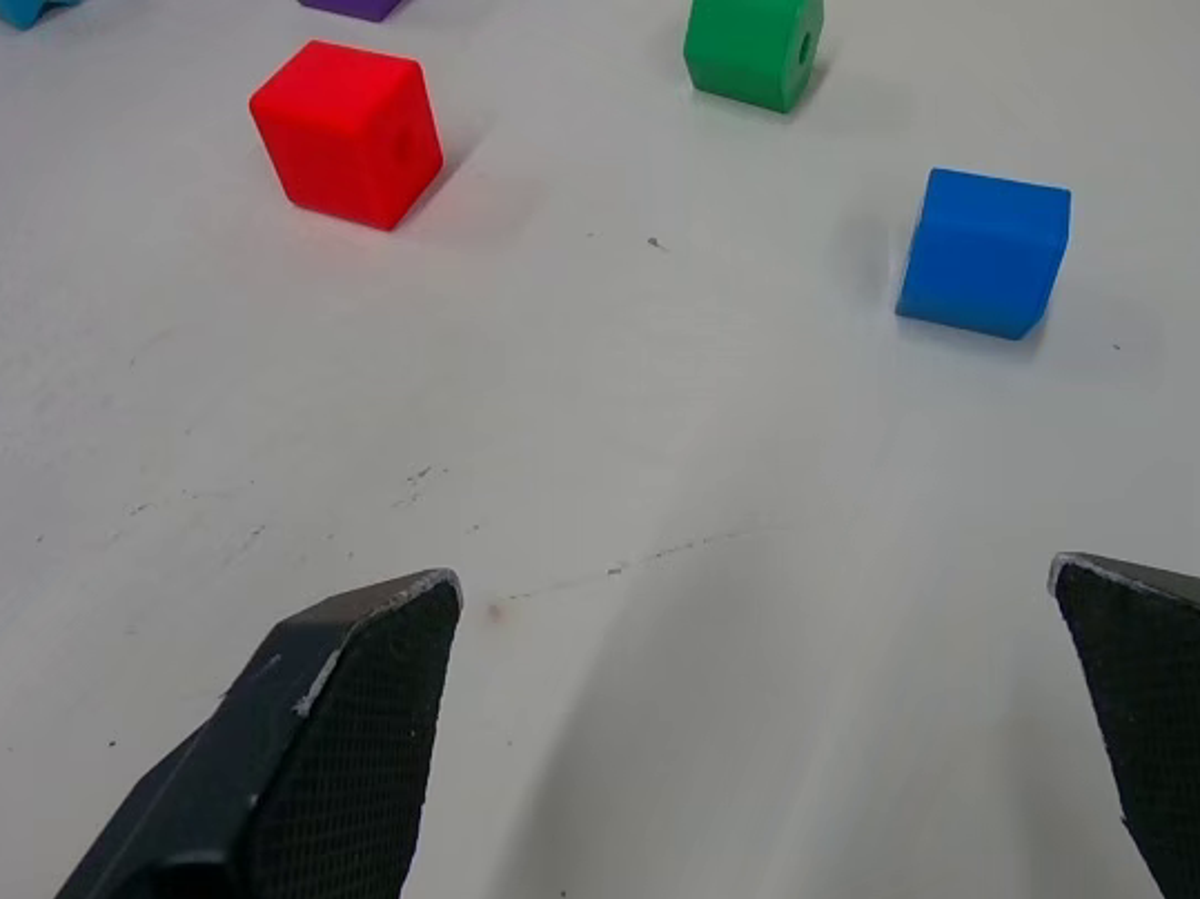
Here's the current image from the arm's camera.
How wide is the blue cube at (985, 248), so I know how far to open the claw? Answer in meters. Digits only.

0.029

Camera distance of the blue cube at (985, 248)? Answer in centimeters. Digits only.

17.2

